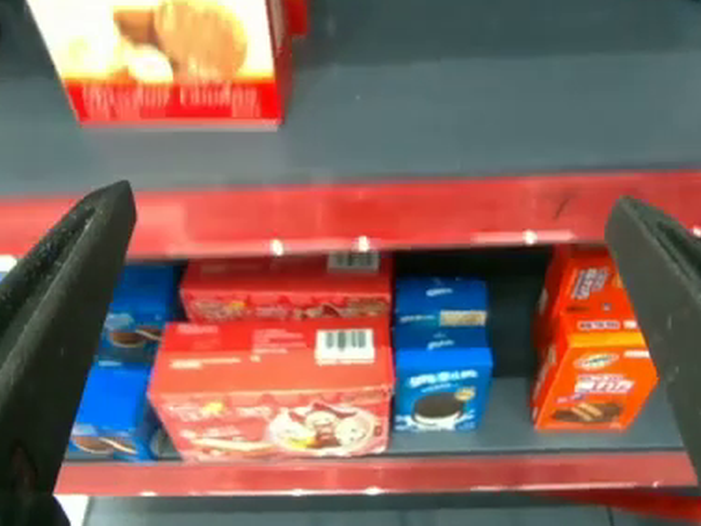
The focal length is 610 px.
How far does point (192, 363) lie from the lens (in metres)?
0.564

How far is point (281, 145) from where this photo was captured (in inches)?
14.80

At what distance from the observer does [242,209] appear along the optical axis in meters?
0.345

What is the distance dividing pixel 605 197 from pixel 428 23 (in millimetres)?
202

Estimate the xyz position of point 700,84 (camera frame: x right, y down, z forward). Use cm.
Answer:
(22.6, -11.6, 40.1)

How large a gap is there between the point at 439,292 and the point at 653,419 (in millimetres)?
280

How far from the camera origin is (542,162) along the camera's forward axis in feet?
1.167

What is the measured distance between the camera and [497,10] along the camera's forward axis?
18.42 inches

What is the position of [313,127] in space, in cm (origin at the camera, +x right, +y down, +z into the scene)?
(-2.5, -8.7, 38.6)

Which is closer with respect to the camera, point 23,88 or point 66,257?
point 66,257

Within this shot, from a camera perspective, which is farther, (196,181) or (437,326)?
(437,326)

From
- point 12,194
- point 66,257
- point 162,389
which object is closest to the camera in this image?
point 66,257

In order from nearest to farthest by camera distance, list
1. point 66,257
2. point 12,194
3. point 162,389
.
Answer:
point 66,257
point 12,194
point 162,389

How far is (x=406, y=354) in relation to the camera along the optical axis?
0.599m

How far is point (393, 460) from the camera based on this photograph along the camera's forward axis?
2.136 ft

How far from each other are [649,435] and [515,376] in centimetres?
14.9

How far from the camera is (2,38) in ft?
1.564

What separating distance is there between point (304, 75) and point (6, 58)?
9.50 inches

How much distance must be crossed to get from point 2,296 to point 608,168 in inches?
13.25

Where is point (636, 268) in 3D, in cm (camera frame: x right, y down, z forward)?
(5.5, 0.1, 12.1)

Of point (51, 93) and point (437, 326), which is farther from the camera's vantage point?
point (437, 326)

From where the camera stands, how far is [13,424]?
0.252 ft

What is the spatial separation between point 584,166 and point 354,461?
41.5 cm
